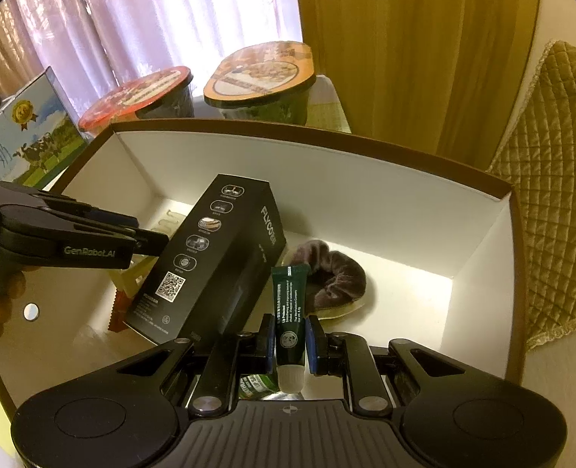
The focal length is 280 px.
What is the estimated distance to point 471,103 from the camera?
0.480 meters

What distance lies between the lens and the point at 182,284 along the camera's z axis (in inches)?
6.00

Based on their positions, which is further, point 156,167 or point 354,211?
point 156,167

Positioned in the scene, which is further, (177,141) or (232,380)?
(177,141)

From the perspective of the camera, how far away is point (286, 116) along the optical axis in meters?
0.286

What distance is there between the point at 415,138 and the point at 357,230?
475mm

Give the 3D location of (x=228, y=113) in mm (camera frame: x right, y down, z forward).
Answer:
(-62, -126, 271)

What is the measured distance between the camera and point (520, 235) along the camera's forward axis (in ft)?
0.343

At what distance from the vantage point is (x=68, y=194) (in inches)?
7.97

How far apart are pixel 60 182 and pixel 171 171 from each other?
0.112m

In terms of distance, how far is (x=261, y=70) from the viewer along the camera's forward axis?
291mm

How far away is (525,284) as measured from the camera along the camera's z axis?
0.300 feet

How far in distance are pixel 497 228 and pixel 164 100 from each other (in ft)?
1.207

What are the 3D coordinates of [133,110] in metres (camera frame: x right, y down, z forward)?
(-0.196, -0.160, 0.297)

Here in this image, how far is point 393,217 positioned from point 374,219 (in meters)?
0.015

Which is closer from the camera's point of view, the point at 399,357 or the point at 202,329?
the point at 399,357

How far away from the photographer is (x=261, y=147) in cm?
18.2

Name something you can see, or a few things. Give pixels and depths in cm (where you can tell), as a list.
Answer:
- brown-rimmed white box [366, 189]: 17.4 cm
- red wrapper [118, 314]
- purple scrunchie [328, 276]: 19.5 cm
- dark green tube [288, 314]: 12.9 cm
- milk carton [29, 136]
- black carton [215, 257]: 16.0 cm
